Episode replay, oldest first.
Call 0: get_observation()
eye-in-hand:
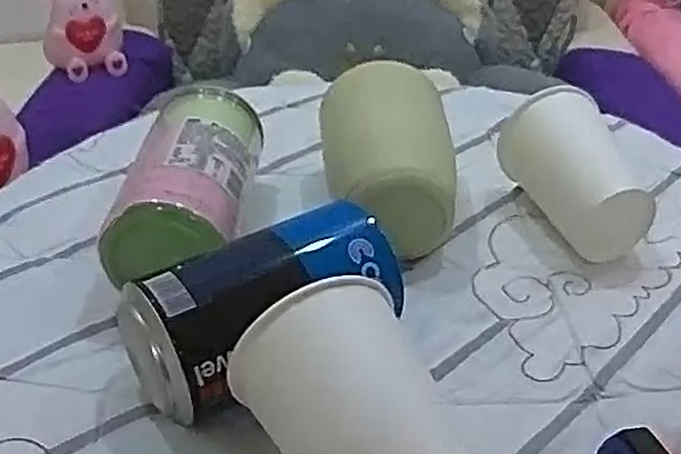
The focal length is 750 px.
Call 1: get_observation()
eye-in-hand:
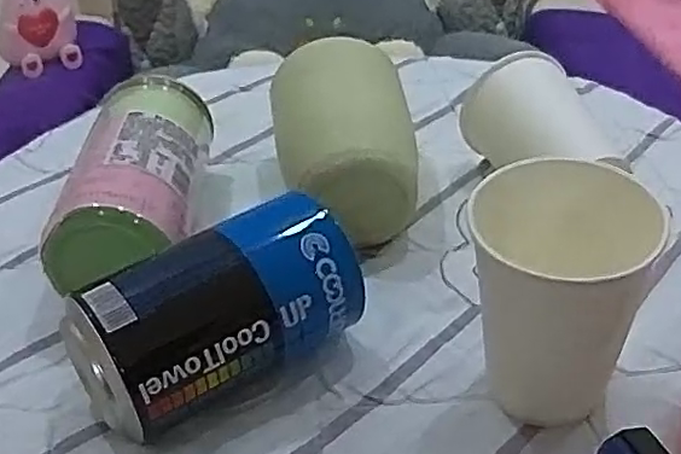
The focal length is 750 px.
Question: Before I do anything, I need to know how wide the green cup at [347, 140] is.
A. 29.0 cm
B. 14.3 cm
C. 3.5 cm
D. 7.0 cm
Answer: D

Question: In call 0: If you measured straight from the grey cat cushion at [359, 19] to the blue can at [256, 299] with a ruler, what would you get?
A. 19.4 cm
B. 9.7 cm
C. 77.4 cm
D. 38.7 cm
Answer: C

